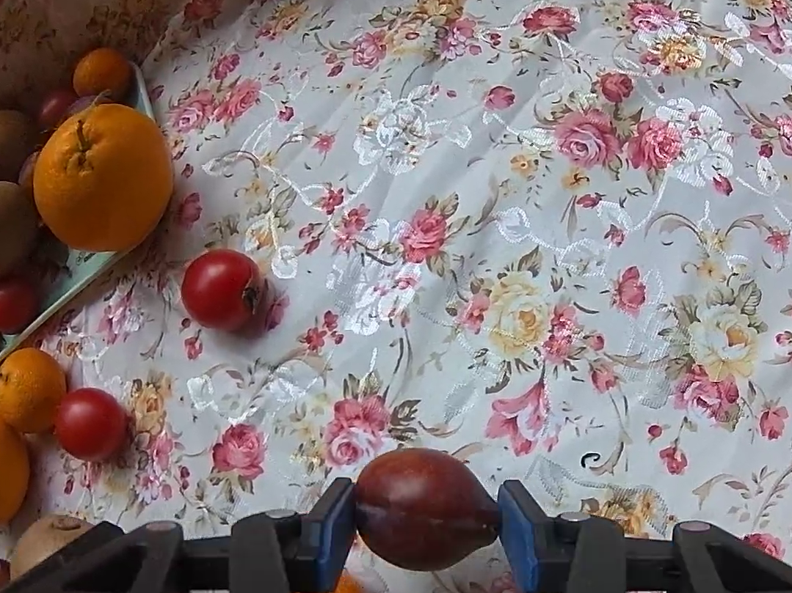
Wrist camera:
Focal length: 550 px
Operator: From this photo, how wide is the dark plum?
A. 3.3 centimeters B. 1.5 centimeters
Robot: A
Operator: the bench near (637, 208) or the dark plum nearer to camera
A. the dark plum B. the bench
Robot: A
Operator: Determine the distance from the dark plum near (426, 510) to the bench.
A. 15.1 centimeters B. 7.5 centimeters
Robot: A
